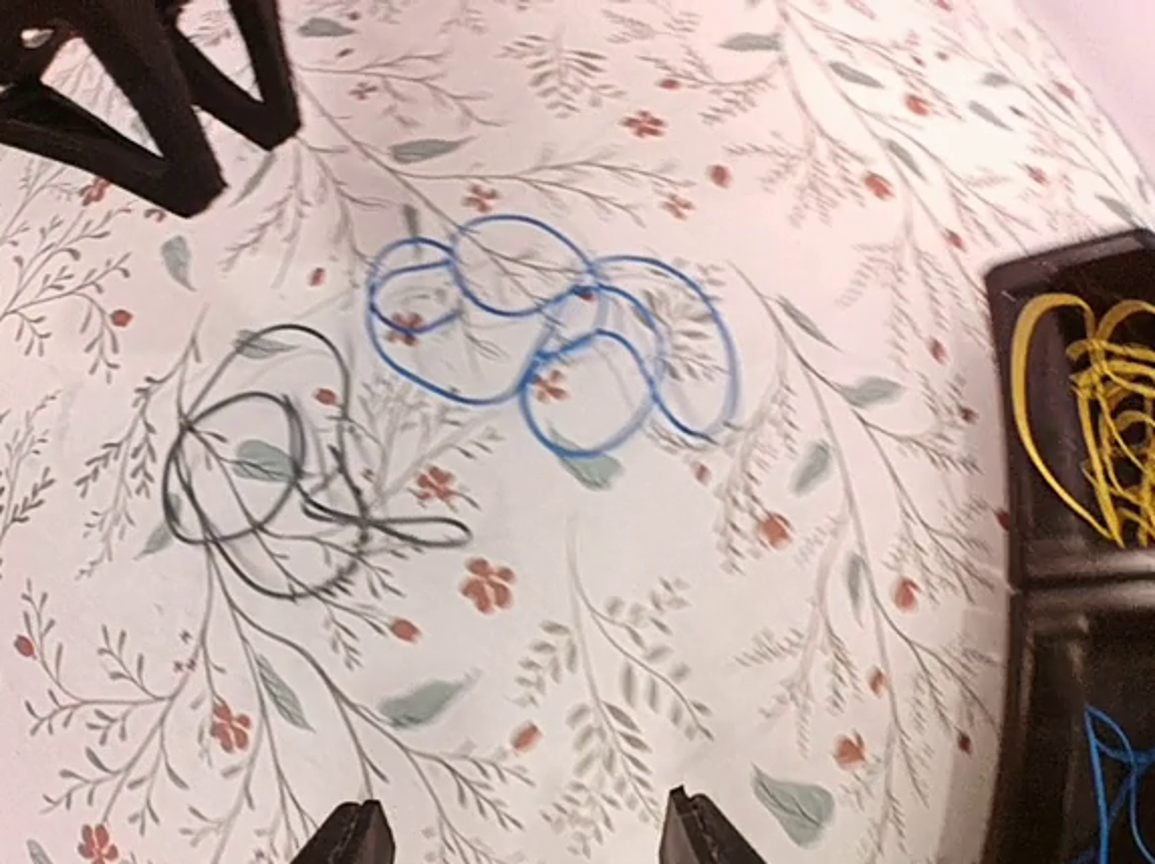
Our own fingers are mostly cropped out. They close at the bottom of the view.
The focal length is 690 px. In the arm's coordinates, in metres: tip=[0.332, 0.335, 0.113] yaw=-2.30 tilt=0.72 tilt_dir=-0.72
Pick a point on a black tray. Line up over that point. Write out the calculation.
Black tray: pixel (1055, 548)
Going straight down, the gripper lands at: (523, 753)
Error right in the image ≈ 0.166 m
Error up in the image ≈ 0.047 m
Image right, in the arm's axes = (cos(yaw), sin(yaw)) = (cos(-2.30), sin(-2.30)) = (-0.666, -0.746)
Image up, in the arm's axes = (-sin(yaw), cos(yaw)) = (0.746, -0.666)
Move = error right × image right + error up × image up = 0.166 × (-0.666, -0.746) + 0.047 × (0.746, -0.666) = (-0.075, -0.155) m
New position = tip + move = (0.332, 0.335) + (-0.075, -0.155) = (0.257, 0.180) m
Length of the move = √((-0.075)² + (-0.155)²) = 0.172 m
Lined up to begin with (within 0.02 m)? 0.172 ≥ 0.02, so no
